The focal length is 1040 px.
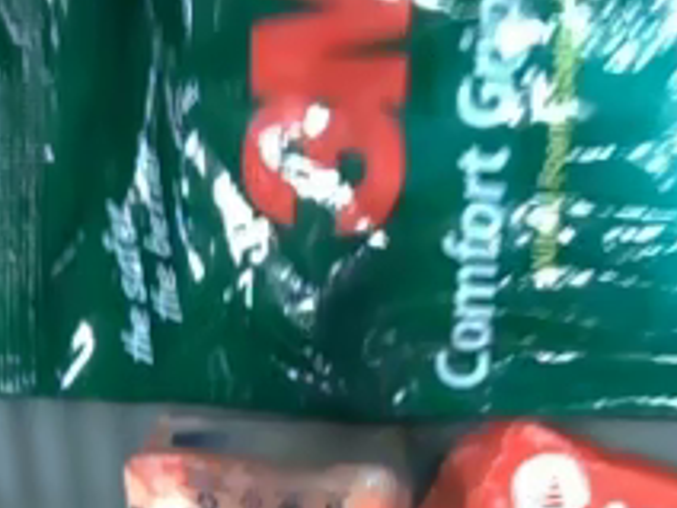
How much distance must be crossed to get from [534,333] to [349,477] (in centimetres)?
4.3

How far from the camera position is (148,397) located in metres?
0.207

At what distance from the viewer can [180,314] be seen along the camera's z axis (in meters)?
0.202

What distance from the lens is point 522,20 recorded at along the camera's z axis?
0.182 m

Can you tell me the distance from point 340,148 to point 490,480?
0.072m

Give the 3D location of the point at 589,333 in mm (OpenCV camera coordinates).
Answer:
(46, 15, 188)

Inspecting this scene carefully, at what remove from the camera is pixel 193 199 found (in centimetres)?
19.8

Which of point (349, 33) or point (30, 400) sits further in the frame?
point (30, 400)

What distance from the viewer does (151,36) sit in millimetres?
194

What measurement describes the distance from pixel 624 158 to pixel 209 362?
87mm

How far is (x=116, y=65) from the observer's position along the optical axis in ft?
0.641

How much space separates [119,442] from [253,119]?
0.080 metres

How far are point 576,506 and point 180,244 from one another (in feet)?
0.304

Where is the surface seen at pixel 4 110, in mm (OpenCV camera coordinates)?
(-63, -27, 200)

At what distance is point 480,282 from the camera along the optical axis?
0.624ft

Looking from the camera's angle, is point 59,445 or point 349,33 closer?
point 349,33

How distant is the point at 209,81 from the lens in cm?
19.4

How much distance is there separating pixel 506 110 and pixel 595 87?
1.6cm

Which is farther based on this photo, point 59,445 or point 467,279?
point 59,445

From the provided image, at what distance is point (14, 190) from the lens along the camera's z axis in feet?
0.662

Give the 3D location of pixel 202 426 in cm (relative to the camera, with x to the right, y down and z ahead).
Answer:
(-2.7, 3.5, 20.9)
